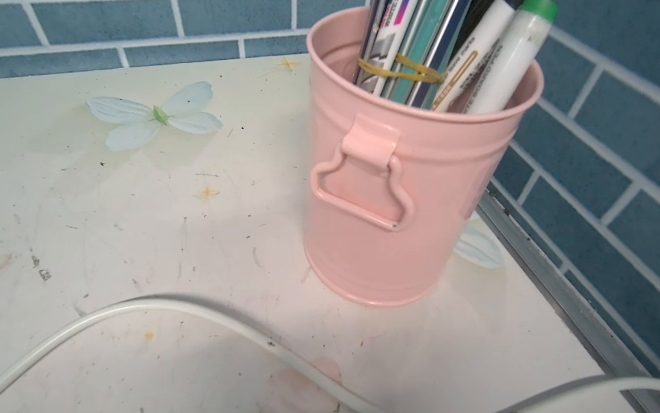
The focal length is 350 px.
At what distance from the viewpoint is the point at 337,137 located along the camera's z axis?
0.142 meters

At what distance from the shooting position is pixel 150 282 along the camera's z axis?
19.9 centimetres

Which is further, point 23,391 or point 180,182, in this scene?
point 180,182

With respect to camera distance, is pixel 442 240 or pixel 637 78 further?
pixel 637 78

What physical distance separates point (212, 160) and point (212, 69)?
14.8 cm

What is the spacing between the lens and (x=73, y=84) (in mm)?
332

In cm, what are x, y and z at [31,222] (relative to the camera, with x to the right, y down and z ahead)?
(-19.4, 1.0, 22.2)

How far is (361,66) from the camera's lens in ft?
0.513

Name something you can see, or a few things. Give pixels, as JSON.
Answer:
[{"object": "white cable", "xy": [199, 310]}]

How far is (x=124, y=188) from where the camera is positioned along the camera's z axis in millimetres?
250

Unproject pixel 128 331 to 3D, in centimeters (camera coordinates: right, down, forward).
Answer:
(-10.7, 6.2, 17.9)

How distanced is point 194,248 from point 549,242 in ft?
0.920

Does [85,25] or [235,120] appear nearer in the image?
[235,120]

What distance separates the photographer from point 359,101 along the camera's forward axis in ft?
0.419

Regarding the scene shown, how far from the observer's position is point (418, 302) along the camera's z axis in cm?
20.5

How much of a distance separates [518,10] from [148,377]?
22.2 centimetres

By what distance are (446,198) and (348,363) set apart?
0.093 metres

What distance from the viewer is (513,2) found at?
145 millimetres
